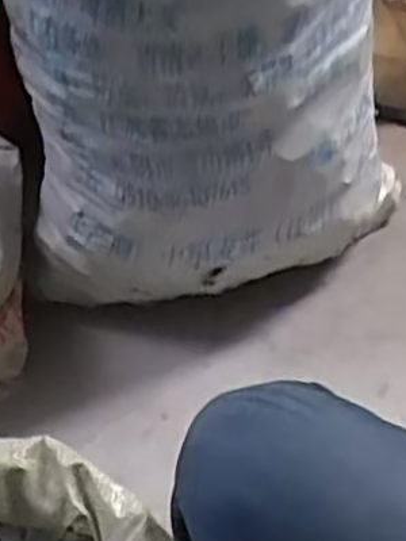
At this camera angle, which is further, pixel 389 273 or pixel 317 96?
pixel 389 273

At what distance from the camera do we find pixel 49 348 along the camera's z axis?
1138mm

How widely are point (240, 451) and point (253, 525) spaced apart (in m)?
0.039

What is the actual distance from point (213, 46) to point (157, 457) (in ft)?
1.564

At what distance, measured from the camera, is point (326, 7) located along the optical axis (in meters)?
0.908

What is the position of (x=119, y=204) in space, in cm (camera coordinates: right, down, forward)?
(-9.3, -7.3, 98.0)

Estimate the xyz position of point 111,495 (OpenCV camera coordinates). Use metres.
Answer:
(-0.060, 0.148, 0.553)

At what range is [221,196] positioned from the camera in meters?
0.957

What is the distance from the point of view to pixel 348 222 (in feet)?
3.656

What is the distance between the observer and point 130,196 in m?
0.968

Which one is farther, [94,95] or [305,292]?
[305,292]

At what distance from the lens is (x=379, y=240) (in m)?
1.207

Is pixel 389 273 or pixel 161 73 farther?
pixel 389 273

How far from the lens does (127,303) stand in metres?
1.128

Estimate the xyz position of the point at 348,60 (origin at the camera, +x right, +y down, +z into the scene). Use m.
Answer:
(0.161, -0.231, 0.970)

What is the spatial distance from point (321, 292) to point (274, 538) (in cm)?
74.3

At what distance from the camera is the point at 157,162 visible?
931mm

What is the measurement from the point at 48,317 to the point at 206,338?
8.34 inches

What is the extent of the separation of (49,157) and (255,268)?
0.284 metres

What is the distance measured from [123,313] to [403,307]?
370 millimetres

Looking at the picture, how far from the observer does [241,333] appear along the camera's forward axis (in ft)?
3.720
